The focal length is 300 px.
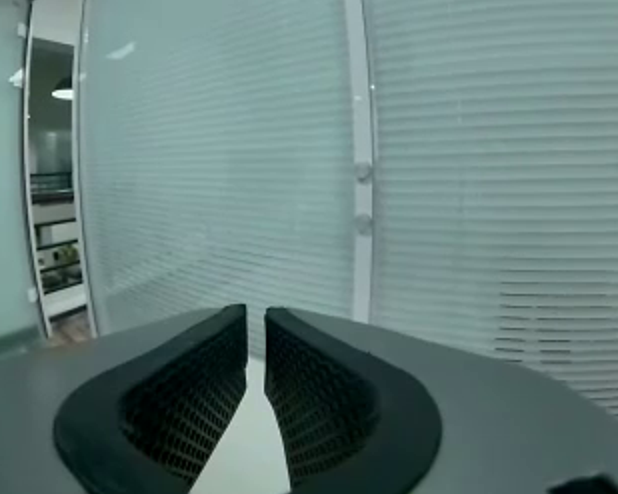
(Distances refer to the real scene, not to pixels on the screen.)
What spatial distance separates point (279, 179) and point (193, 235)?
0.312 meters

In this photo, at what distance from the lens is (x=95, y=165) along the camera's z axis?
0.904 m

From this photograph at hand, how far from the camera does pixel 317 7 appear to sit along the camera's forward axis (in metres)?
0.498

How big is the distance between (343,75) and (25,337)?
235.6 cm

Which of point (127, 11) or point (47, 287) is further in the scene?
point (47, 287)

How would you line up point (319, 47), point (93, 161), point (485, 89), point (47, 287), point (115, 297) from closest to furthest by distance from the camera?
point (485, 89), point (319, 47), point (93, 161), point (115, 297), point (47, 287)

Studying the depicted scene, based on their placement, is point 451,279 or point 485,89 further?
point 451,279

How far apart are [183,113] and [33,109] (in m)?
3.713

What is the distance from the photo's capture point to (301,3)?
1.654 ft

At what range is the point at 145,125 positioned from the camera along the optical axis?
75.8 cm

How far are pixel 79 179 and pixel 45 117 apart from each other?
3176mm

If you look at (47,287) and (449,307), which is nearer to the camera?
(449,307)

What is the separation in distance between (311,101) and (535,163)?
0.434 meters

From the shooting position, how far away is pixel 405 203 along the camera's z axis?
1.848 ft

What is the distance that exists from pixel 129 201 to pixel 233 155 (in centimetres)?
45.6

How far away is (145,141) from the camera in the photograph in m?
0.775

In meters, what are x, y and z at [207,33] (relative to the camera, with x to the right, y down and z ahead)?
(-0.250, -0.532, 0.600)

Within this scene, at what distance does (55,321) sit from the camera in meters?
1.872

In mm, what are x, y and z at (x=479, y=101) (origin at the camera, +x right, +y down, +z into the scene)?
(305, -231, 459)

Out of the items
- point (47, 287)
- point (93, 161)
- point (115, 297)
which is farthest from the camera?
point (47, 287)

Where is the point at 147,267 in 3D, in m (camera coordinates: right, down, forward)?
(-0.515, 0.087, 0.915)

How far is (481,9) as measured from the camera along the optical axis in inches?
15.78

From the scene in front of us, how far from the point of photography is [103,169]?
89.1 centimetres
